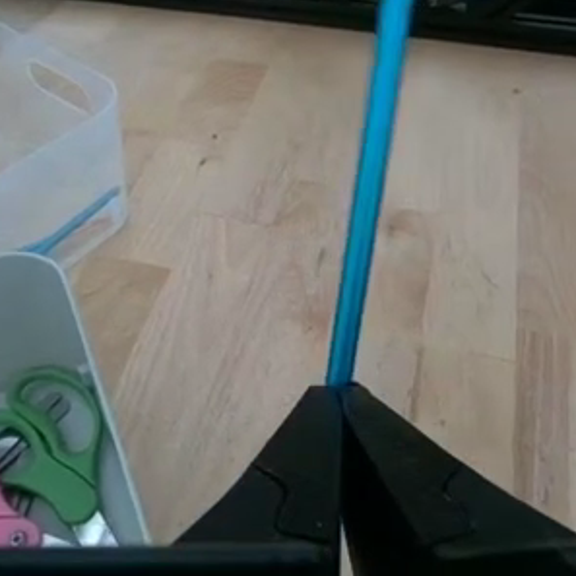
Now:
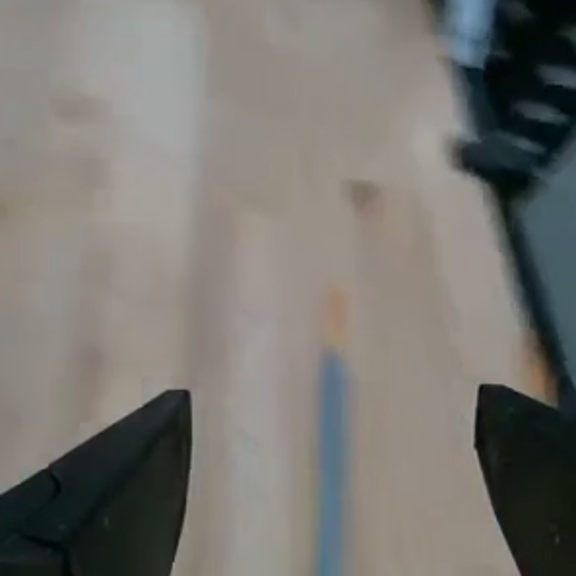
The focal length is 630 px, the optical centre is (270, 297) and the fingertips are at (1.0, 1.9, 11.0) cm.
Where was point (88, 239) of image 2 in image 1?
[405, 360]
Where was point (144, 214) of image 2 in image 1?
[463, 340]
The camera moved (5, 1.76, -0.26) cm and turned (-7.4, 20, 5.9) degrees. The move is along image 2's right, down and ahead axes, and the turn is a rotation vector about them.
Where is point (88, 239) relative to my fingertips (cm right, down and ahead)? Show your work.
Match in image 1: (405, 360)
Lens distortion: small
With the camera's turn undone = (405, 360) rotated by (7.4, -20, -5.9) degrees = (184, 275)
Disparity in x = 184 - 88 = 96 px
Pixels from centre = 184 - 270 = -86 px
Depth = (focal length * move right - pixels from centre * move ahead) / disparity = (630 * 5 - (-86) * (-0.26)) / 96 = (3150 - 22.36) / 96 = 3127.64 / 96 = 32.6 cm
Right of the camera = (x - centre x) * depth / focal length = (88 - 270) * 32.6 / 630 = -9.4 cm
Down from the camera = (y - centre y) * depth / focal length = (239 - 297) * 32.6 / 630 = -3.0 cm
Offset = (right, down, depth) - fingertips = (-9.4, -3.0, 32.6) - (1.0, 1.9, 11.0) = (-10.4, -4.9, 21.6) cm
Would the fingertips close on that exact spot? no
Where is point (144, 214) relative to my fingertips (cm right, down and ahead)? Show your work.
Match in image 1: (463, 340)
Lens distortion: small
With the camera's turn undone = (463, 340) rotated by (7.4, -20, -5.9) degrees = (237, 250)
Disparity in x = 237 - 144 = 93 px
Pixels from centre = 237 - 270 = -33 px
Depth = (focal length * move right - pixels from centre * move ahead) / disparity = (630 * 5 - (-33) * (-0.26)) / 93 = (3150 - 8.58) / 93 = 3141.42 / 93 = 33.8 cm
Right of the camera = (x - centre x) * depth / focal length = (144 - 270) * 33.8 / 630 = -6.8 cm
Down from the camera = (y - centre y) * depth / focal length = (214 - 297) * 33.8 / 630 = -4.5 cm
Offset = (right, down, depth) - fingertips = (-6.8, -4.5, 33.8) - (1.0, 1.9, 11.0) = (-7.8, -6.4, 22.8) cm
Would the fingertips close on that exact spot? no
